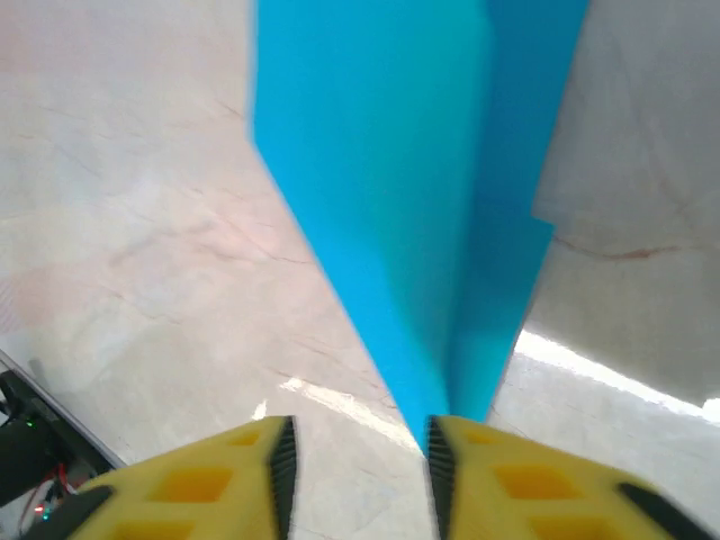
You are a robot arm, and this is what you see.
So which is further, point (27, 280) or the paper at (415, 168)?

Point (27, 280).

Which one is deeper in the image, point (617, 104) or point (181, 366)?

Point (181, 366).

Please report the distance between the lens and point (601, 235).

95 mm.

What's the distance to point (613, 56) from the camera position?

85 mm.

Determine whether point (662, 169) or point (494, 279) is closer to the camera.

Point (662, 169).

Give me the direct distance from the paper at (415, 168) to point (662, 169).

54 mm.

